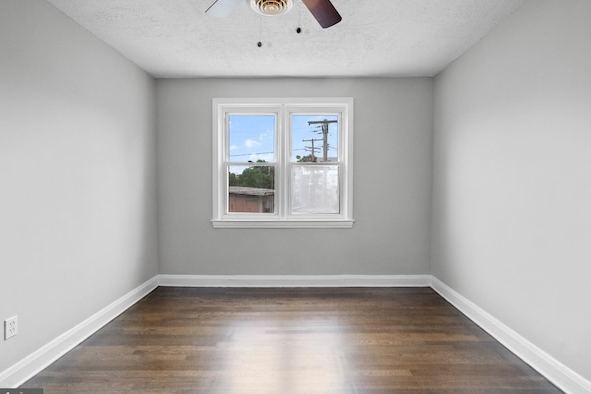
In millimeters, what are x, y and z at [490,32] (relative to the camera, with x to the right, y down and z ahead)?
(1594, -1344, 2976)

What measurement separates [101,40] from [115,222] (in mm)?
1605

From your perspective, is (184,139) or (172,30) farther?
(184,139)

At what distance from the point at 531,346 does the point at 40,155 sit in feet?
11.6

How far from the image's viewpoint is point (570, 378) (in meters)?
2.11

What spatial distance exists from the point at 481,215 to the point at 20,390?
3.51 meters

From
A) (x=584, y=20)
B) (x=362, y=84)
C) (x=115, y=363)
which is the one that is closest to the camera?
(x=584, y=20)

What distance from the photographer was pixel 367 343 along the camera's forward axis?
9.04ft

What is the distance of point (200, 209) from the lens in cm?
429

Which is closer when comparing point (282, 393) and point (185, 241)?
point (282, 393)

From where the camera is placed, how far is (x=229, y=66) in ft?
12.5

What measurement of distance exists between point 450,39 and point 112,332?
377 cm

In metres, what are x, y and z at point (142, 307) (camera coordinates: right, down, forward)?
(-1.51, 1.09, 3.57)

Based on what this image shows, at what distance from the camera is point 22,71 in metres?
2.24

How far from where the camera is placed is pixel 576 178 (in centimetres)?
209

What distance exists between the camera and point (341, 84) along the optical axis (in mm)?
4231

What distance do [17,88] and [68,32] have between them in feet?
2.45

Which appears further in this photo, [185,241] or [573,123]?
[185,241]

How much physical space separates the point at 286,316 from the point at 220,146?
84.3 inches

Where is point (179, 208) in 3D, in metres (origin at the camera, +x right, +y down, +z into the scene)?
(-1.38, 0.14, 4.30)

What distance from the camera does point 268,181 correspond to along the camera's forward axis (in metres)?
4.43

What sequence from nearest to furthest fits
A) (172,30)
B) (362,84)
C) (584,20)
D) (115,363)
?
(584,20)
(115,363)
(172,30)
(362,84)

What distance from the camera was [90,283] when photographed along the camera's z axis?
2968mm
